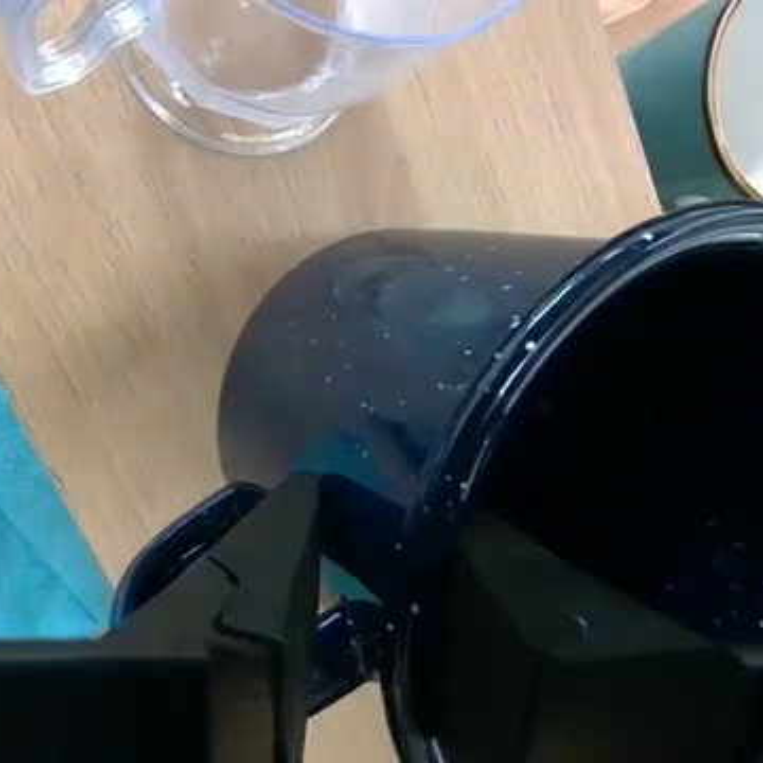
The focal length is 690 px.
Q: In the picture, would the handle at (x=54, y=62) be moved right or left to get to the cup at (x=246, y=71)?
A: right
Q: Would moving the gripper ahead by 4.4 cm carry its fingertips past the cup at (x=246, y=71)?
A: no
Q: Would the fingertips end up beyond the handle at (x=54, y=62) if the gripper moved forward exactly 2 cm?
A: no
